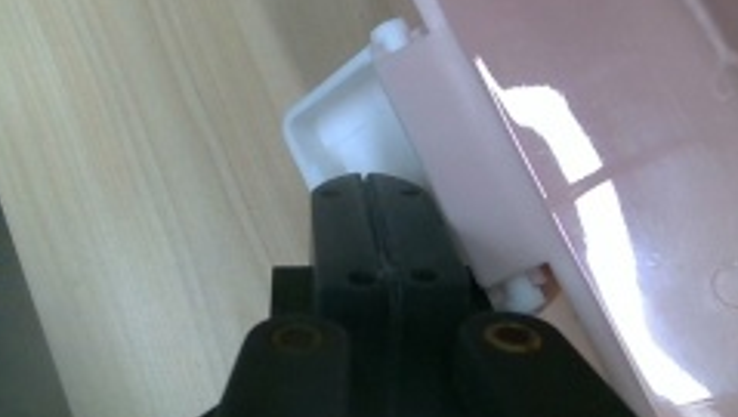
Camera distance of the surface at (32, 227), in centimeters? ~23.4 centimeters.
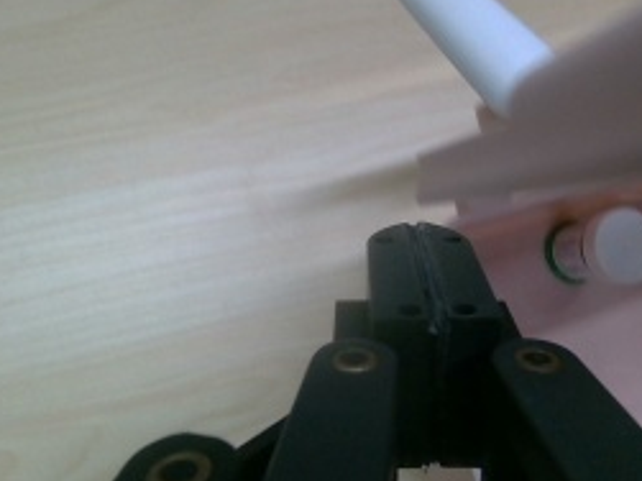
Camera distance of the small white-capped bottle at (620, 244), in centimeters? ~28.4 centimeters.
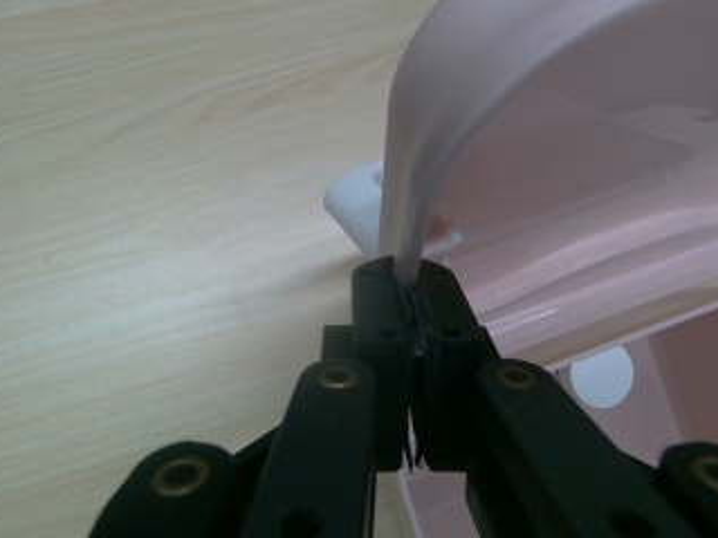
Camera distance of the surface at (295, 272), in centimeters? ~31.6 centimeters.
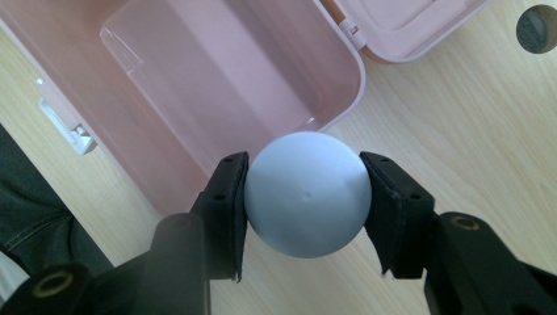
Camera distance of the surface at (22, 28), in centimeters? ~17.8 centimeters.
